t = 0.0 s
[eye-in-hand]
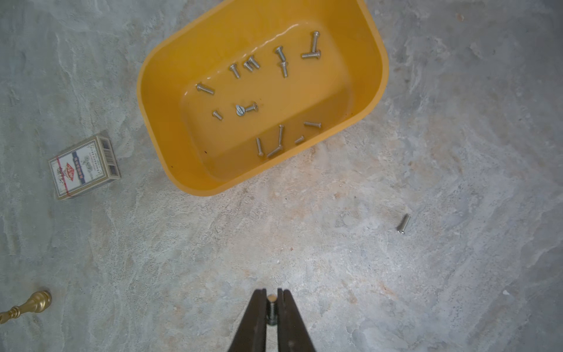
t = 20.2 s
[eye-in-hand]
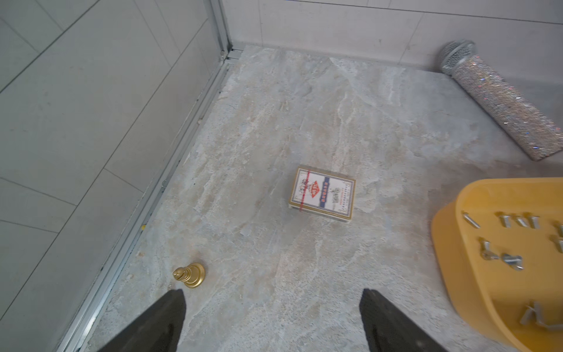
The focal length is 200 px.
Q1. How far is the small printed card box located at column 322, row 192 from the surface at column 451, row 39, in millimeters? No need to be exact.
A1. 365

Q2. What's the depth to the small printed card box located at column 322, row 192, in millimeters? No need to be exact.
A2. 275

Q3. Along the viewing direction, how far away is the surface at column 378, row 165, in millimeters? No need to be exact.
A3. 306

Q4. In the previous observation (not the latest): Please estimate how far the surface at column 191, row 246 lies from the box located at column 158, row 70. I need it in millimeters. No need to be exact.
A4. 205

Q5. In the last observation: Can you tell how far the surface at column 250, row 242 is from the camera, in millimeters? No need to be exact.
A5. 274

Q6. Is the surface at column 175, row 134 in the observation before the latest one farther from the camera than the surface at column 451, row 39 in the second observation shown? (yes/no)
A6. no

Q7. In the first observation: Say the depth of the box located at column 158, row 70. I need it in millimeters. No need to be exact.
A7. 221

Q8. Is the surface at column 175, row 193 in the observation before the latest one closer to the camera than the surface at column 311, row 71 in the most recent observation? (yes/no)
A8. yes

